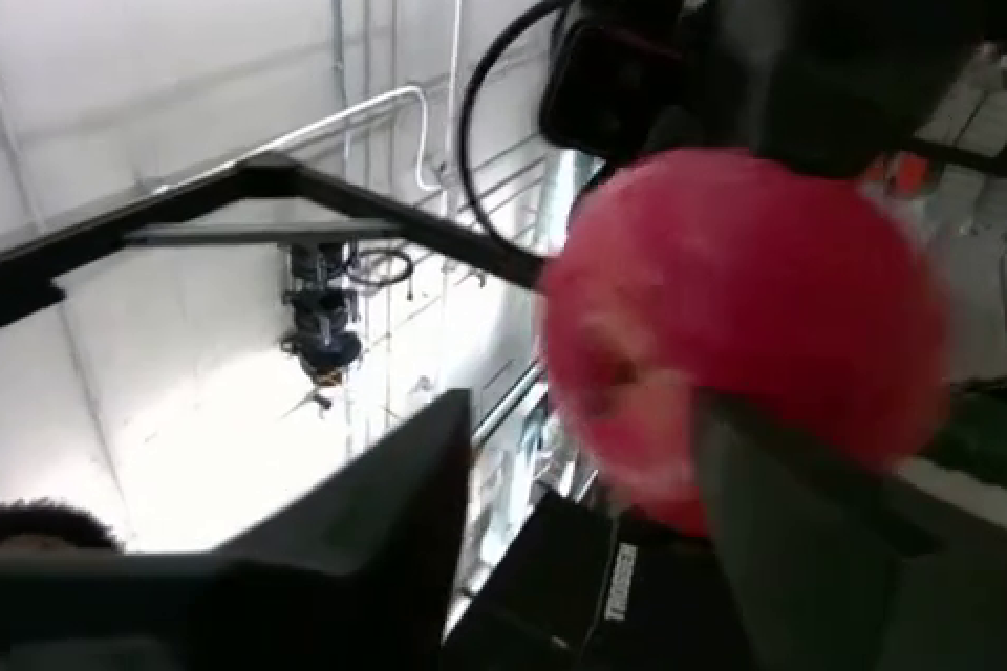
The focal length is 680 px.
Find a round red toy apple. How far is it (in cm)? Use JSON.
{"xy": [739, 284], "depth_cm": 10.9}
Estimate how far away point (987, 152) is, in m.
2.182
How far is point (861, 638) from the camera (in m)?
0.063
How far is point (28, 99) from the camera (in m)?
1.857
